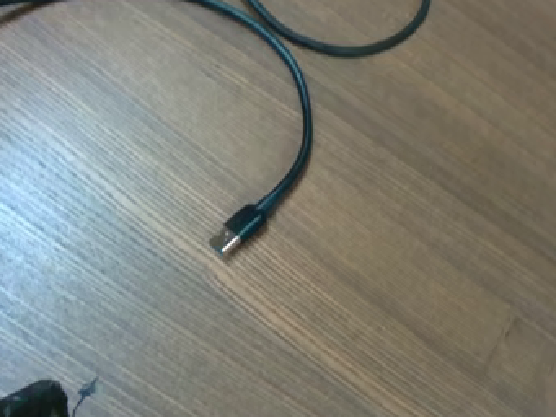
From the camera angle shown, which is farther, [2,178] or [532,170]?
[532,170]

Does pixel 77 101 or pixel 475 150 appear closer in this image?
pixel 77 101

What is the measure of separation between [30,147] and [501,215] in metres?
0.28

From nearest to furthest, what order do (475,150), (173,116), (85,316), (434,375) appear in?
(85,316)
(434,375)
(173,116)
(475,150)

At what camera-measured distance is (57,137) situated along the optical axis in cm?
29.6

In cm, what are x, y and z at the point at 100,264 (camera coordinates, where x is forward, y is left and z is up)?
(27.7, 8.9, -2.9)

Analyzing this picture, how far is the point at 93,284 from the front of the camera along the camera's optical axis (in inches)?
10.77

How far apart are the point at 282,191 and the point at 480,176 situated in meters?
0.14

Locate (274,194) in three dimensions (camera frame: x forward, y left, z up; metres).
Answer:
(0.303, 0.001, 0.008)

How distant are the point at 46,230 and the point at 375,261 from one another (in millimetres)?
177

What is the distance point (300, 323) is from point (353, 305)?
1.27 inches

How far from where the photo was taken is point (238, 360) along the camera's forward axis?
273 mm

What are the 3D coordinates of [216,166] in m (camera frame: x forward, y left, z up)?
(0.308, 0.035, 0.023)

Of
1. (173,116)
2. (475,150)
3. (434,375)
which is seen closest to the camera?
(434,375)

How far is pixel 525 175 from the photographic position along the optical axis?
1.155ft

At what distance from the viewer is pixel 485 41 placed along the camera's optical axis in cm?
38.6

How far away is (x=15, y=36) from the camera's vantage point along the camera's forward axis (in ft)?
1.02

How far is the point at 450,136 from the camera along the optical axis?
1.149 ft

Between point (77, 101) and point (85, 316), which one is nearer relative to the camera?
point (85, 316)

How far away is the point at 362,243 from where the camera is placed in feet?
1.02

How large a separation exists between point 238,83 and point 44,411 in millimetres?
265

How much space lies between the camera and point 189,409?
26.1 cm

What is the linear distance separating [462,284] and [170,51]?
22.6 centimetres
